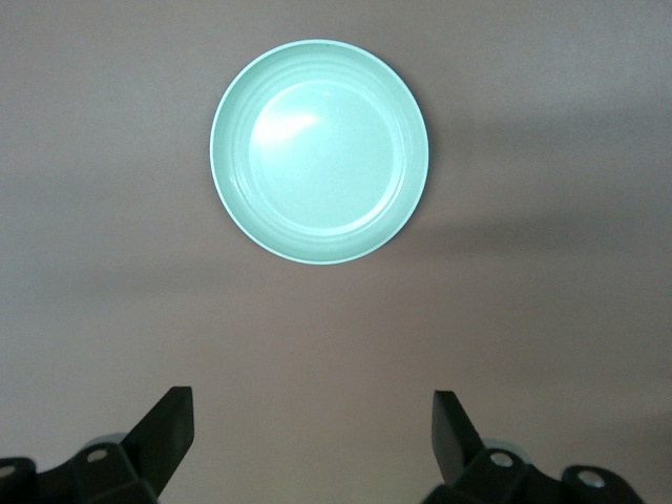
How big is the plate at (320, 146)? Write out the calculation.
Actual span ~ 19.8 cm
Edge pixels: (319, 40), (319, 263)
Span in pixels = 263 - 40 = 223 px
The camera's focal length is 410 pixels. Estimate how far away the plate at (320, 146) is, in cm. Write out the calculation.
Depth = focal length * actual span / span in pixels = 410 * 19.8 / 223 = 36.4 cm
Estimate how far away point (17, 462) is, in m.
0.10
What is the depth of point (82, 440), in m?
0.53
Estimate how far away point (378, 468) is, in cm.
51.2
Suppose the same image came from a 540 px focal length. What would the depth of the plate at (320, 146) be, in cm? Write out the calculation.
Depth = focal length * actual span / span in pixels = 540 * 19.8 / 223 = 47.9 cm
